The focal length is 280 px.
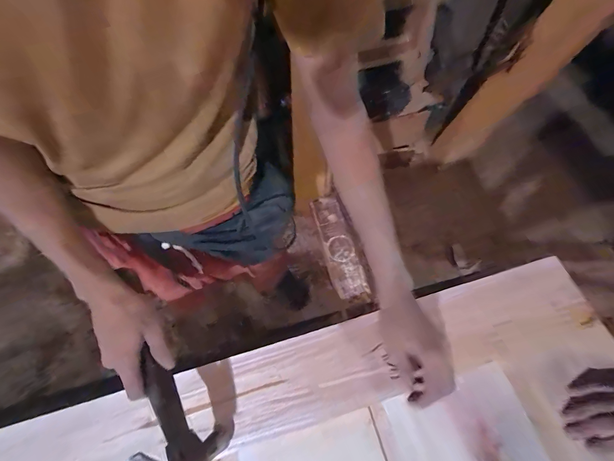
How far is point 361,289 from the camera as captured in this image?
528 millimetres

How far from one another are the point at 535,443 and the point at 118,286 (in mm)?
596

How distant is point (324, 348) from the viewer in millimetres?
435

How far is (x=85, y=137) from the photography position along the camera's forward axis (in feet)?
0.811

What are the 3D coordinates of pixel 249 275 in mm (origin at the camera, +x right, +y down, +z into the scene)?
(-144, 113, 711)

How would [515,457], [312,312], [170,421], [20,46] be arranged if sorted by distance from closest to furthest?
1. [20,46]
2. [170,421]
3. [515,457]
4. [312,312]

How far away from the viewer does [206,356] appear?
635 millimetres

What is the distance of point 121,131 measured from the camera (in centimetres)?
25.6

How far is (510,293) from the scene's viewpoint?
52.6cm

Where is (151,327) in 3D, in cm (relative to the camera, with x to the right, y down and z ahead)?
(-19.7, 12.2, 35.8)

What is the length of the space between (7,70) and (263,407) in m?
0.446

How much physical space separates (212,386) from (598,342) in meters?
0.597

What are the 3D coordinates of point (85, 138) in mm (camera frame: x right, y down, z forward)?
(-195, -81, 250)

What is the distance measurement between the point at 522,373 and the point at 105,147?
26.72 inches

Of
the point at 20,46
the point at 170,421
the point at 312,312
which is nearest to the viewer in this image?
the point at 20,46

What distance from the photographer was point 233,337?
66.7 cm

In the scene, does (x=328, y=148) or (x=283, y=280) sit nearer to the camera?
(x=328, y=148)

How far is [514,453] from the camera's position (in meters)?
0.391

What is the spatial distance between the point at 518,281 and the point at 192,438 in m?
0.575

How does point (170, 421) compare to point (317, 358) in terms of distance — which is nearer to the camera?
point (170, 421)

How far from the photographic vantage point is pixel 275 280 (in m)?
0.707

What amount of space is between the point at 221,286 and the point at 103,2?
605 millimetres
